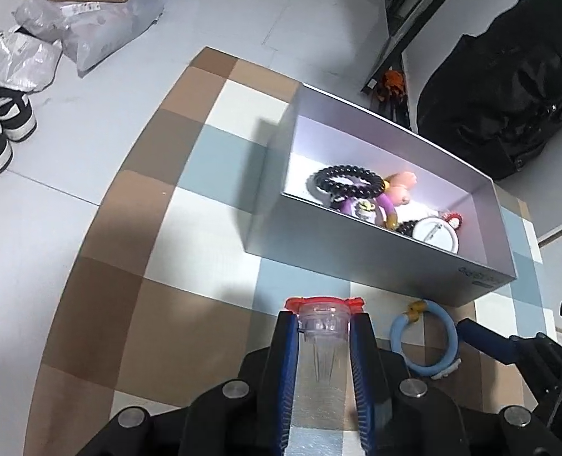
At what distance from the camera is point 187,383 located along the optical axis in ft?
0.508

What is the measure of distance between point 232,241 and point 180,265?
36 millimetres

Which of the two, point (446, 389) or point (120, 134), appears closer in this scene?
point (446, 389)

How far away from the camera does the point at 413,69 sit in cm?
111.4

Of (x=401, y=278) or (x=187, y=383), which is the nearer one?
(x=187, y=383)

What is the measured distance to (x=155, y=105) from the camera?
774 mm

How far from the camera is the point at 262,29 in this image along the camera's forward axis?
111.4 centimetres

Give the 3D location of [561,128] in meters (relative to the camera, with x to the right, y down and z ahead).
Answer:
(0.478, -0.182, 0.427)

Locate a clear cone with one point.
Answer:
(326,340)

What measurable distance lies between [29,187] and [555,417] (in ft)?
2.665

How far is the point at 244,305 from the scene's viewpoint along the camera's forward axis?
188 millimetres

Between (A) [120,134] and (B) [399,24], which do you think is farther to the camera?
(B) [399,24]

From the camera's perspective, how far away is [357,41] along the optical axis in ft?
4.400

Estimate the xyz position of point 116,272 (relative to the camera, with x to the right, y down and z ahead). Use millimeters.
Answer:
(-89, 23, 168)

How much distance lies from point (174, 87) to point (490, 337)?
304mm

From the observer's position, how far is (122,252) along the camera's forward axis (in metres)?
0.174

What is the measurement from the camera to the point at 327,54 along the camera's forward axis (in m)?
1.172

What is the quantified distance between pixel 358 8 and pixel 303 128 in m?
1.835
